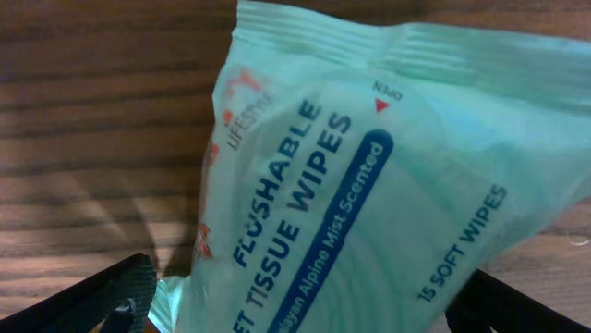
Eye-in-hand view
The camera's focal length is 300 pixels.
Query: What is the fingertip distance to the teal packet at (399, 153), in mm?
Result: My estimate: 63 mm.
